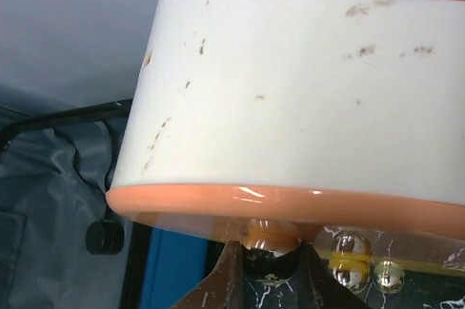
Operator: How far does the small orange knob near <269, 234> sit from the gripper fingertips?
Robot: Something like 1.0 in.
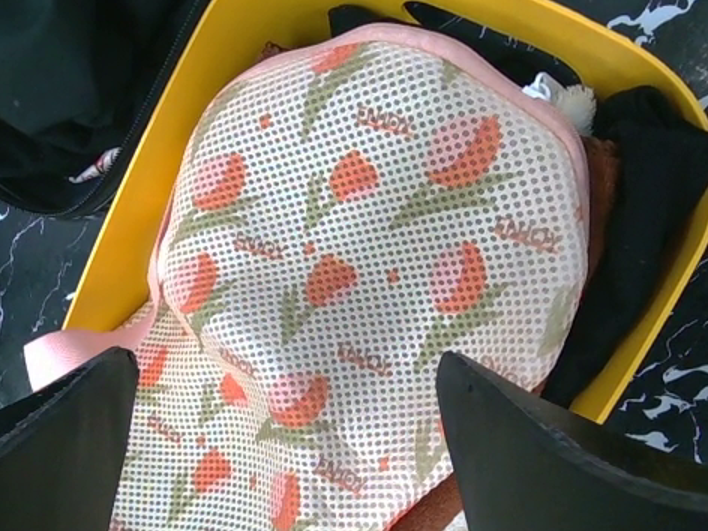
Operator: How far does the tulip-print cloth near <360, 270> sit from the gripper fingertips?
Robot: Something like 3.8 in.
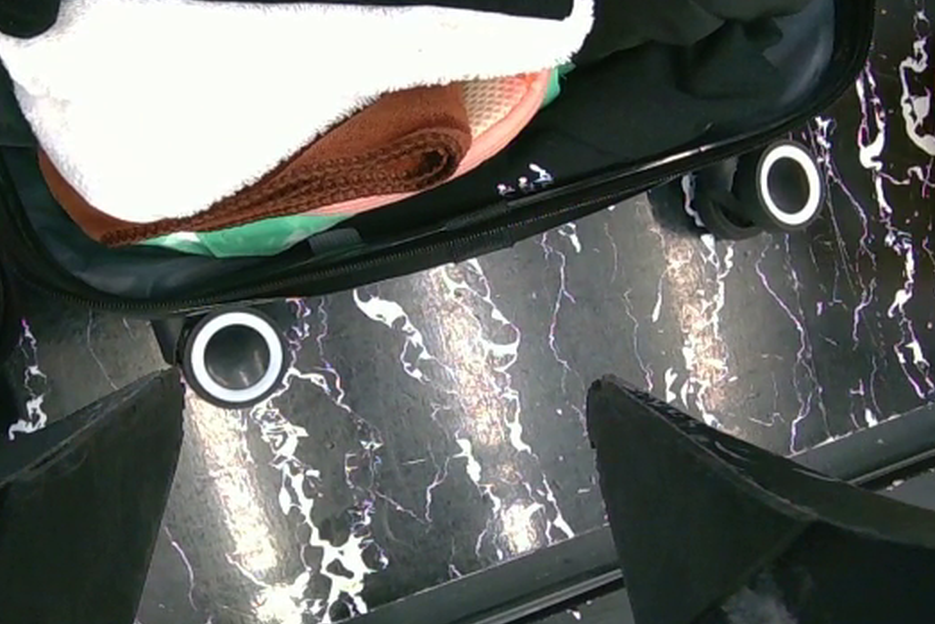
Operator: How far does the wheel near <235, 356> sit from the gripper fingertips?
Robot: Something like 8.9 in.
